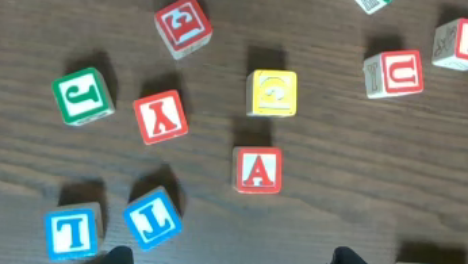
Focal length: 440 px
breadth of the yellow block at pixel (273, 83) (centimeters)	3
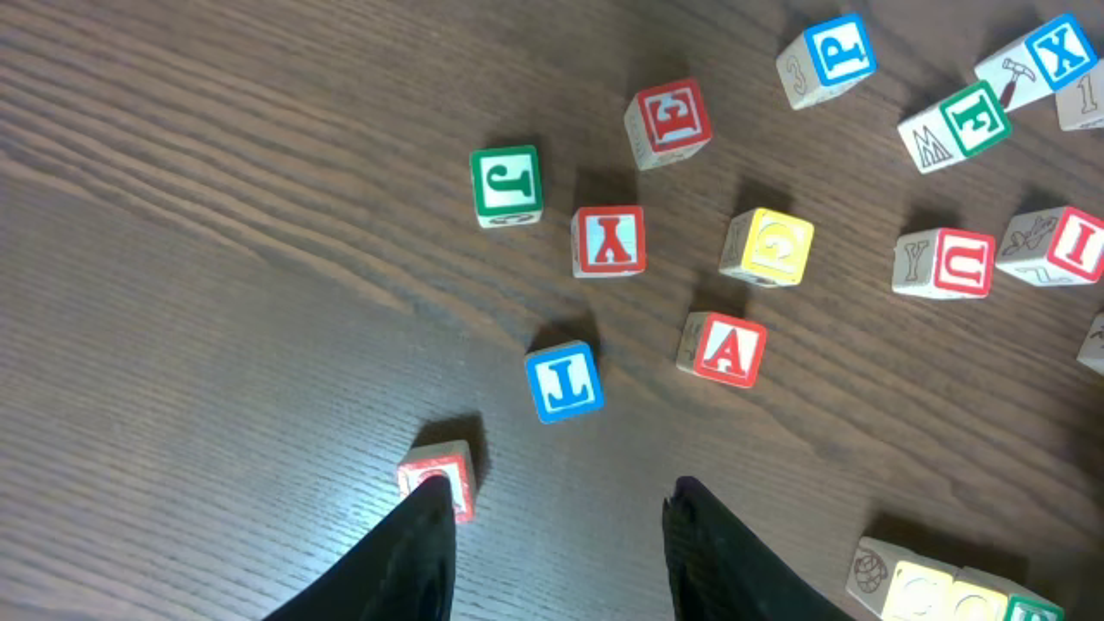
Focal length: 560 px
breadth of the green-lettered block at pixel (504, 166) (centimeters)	3
